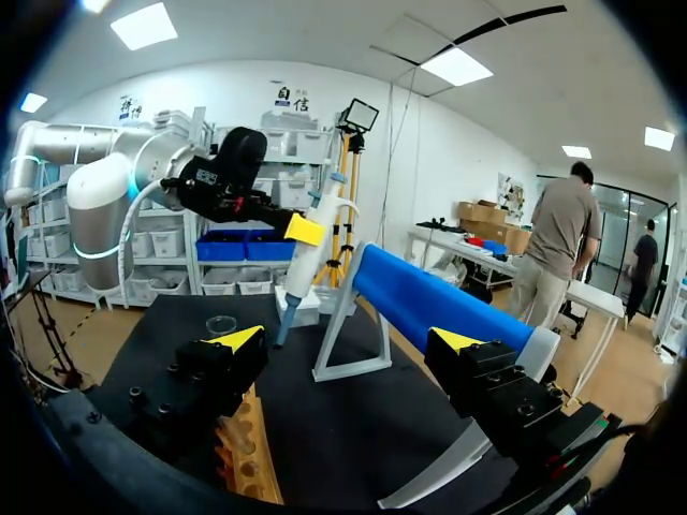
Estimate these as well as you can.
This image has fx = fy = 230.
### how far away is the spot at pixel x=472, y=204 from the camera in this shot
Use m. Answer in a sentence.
From where the picture was taken, the spot at pixel x=472, y=204 is about 2.764 m away.

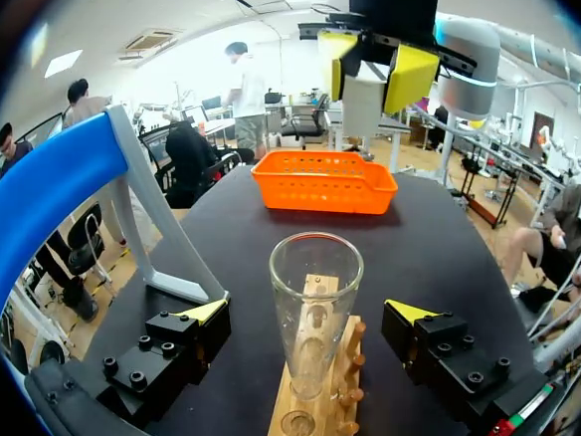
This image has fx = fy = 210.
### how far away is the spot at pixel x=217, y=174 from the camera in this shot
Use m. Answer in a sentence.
From where the picture was taken, the spot at pixel x=217, y=174 is about 1.186 m away.

